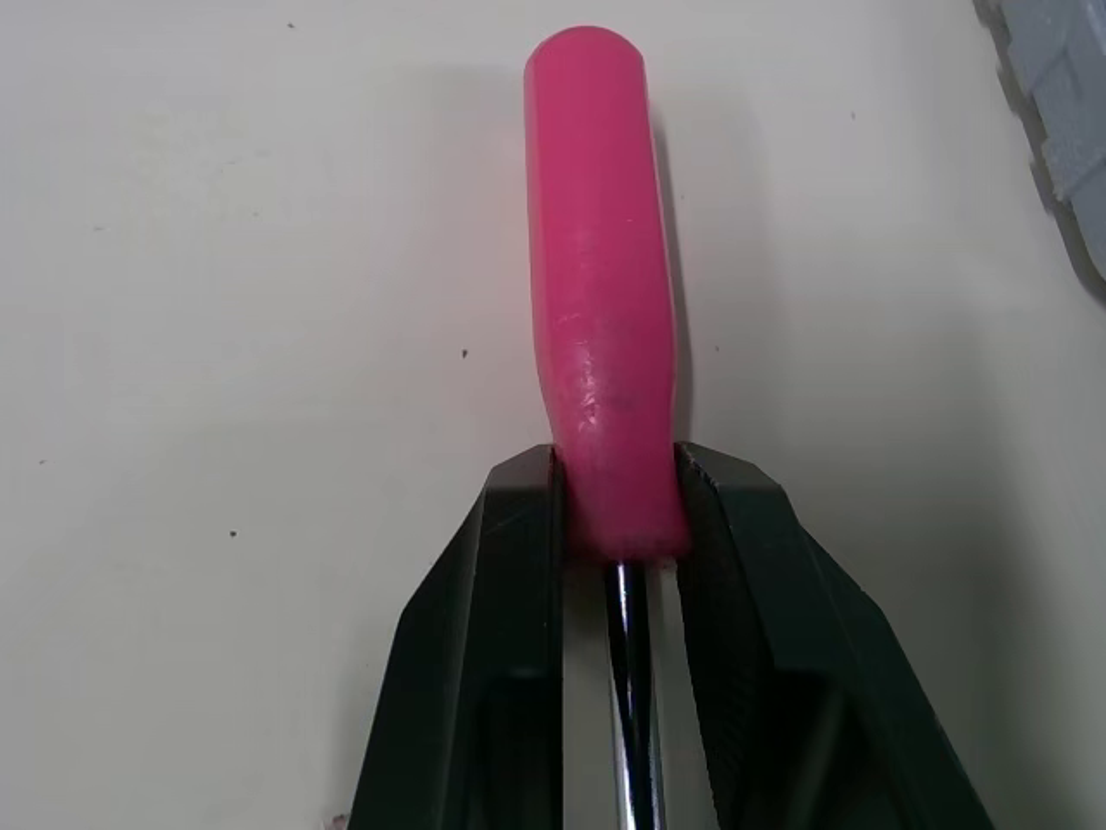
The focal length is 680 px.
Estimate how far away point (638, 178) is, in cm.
10.1
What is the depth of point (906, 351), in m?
0.11
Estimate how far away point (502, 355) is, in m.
0.11
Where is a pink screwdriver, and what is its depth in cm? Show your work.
Position in the image: (605, 338)
Opposite edges: (553, 433), (670, 425)
Apparent size = sqrt((670 - 553)**2 + (433 - 425)**2) = 117 px
True size ~ 1.6 cm
Depth = focal length * true size / apparent size = 680 * 1.6 / 117 = 9.3 cm
